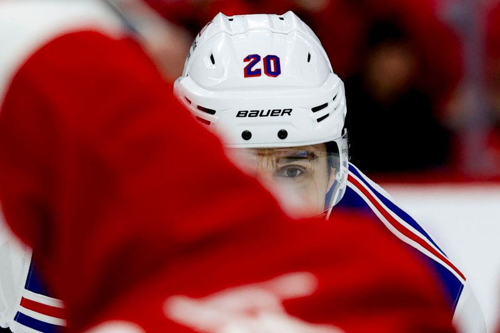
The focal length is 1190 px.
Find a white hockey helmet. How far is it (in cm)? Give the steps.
Pixel: (268, 92)
Endpoints: (202, 30), (347, 165)
Apparent span = sqrt((347 - 202)**2 + (165 - 30)**2) = 198 px
Actual span ~ 25.1 cm
Distance from the camera = focal length * actual span / apparent span = 1190 * 25.1 / 198 = 150.9 cm
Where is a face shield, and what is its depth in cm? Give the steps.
Pixel: (299, 175)
Endpoints: (230, 157), (345, 182)
Apparent span = sqrt((345 - 230)**2 + (182 - 157)**2) = 118 px
Actual span ~ 14.9 cm
Distance from the camera = focal length * actual span / apparent span = 1190 * 14.9 / 118 = 150.3 cm
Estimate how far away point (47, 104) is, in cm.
82.4
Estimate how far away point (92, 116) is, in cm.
82.2
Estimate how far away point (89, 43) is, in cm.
83.8
